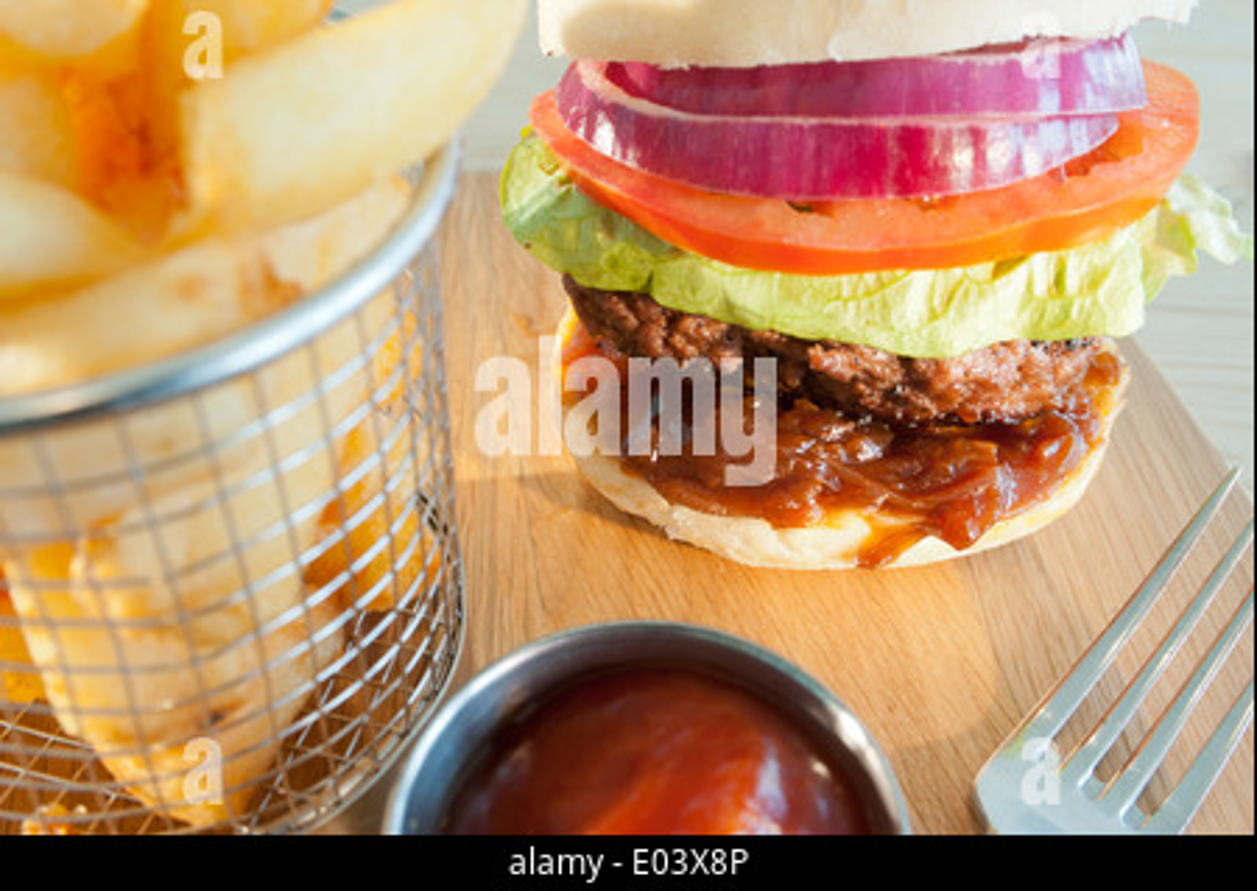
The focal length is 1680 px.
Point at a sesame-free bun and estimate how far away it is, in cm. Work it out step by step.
Pixel: (836, 529)
Opposite edges: (590, 484), (1082, 495)
Size in pixels = sqrt((1082 - 590)**2 + (495 - 484)**2) = 492 px
True size ~ 7.6 cm
Depth = focal length * true size / size in pixels = 1680 * 7.6 / 492 = 26.0 cm
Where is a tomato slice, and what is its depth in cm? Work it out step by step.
Pixel: (900, 219)
Opposite edges: (599, 202), (1180, 174)
Size in pixels = sqrt((1180 - 599)**2 + (202 - 174)**2) = 582 px
True size ~ 8.3 cm
Depth = focal length * true size / size in pixels = 1680 * 8.3 / 582 = 24.0 cm
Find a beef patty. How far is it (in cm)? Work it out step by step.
Pixel: (856, 367)
Opposite edges: (576, 311), (1074, 395)
Size in pixels = sqrt((1074 - 576)**2 + (395 - 311)**2) = 505 px
True size ~ 7.7 cm
Depth = focal length * true size / size in pixels = 1680 * 7.7 / 505 = 25.6 cm
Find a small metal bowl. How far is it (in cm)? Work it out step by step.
Pixel: (629, 652)
Opposite edges: (434, 719), (847, 708)
Size in pixels = sqrt((847 - 434)**2 + (719 - 708)**2) = 413 px
True size ~ 5.1 cm
Depth = focal length * true size / size in pixels = 1680 * 5.1 / 413 = 20.7 cm
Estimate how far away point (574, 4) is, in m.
0.24
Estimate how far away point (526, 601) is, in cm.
26.0
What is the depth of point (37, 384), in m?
0.17
